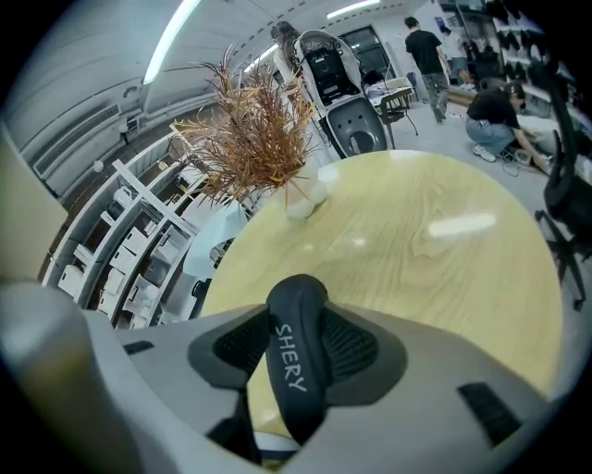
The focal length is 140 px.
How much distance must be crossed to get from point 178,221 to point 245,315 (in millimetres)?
1983

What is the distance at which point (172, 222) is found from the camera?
1.415 meters

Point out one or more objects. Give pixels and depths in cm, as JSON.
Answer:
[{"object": "case", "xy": [296, 325], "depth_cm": 10.1}, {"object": "white vase", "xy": [301, 196], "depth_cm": 22.2}]

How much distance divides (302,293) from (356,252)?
88 mm

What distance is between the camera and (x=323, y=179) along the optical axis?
0.318 meters

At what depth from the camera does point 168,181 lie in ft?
5.060

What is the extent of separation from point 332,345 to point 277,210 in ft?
0.997

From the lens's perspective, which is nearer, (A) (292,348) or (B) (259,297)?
(A) (292,348)

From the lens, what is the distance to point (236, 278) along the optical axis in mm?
270

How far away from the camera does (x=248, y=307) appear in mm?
98

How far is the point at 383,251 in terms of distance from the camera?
143mm

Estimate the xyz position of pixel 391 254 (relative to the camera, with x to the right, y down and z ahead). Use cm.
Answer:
(10.5, 2.3, 13.5)

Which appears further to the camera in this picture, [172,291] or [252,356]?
[172,291]

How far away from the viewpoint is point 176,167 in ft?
4.752

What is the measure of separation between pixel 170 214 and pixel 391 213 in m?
2.066

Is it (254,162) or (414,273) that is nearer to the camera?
(414,273)

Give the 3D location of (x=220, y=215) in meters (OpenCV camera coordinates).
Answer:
(-0.576, -0.138, 1.002)

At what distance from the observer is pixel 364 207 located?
7.71 inches
